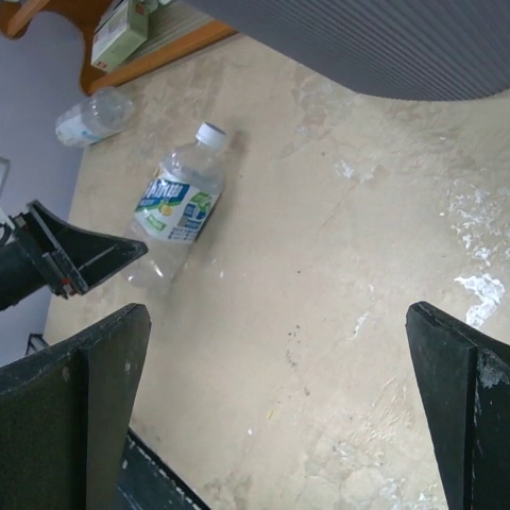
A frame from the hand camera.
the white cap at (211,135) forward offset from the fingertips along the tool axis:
32.8 centimetres
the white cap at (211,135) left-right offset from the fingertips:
left: 7.2 centimetres
